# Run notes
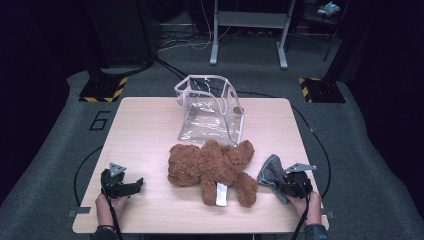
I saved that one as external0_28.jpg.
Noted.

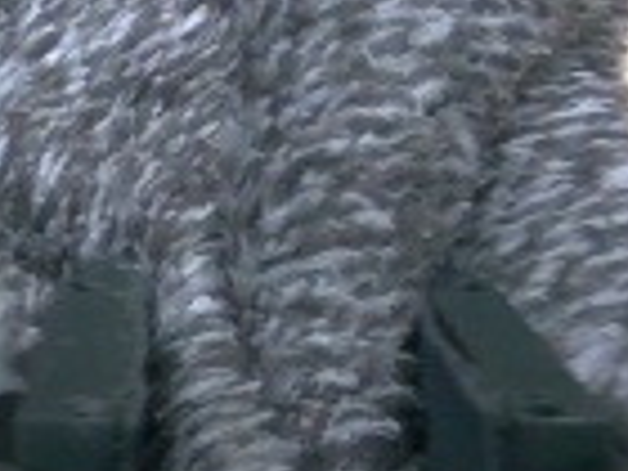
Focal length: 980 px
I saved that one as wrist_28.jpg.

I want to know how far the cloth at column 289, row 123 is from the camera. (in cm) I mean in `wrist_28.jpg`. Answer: 9.8 centimeters
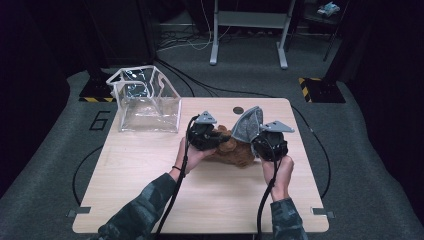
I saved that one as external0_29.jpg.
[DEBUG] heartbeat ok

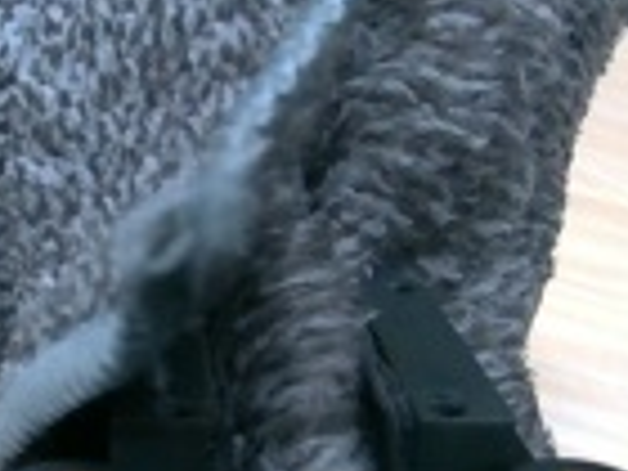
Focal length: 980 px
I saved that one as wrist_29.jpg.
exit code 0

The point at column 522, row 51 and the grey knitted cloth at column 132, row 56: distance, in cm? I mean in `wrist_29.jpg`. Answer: 3.9 centimeters
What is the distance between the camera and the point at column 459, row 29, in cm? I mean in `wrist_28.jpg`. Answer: 10.1 centimeters
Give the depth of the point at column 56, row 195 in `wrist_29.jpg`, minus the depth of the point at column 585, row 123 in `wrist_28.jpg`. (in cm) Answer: -2.2 centimeters
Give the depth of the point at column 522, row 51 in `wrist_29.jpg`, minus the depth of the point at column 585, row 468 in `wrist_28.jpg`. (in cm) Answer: 2.9 centimeters
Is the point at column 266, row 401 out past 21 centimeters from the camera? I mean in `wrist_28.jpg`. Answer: no
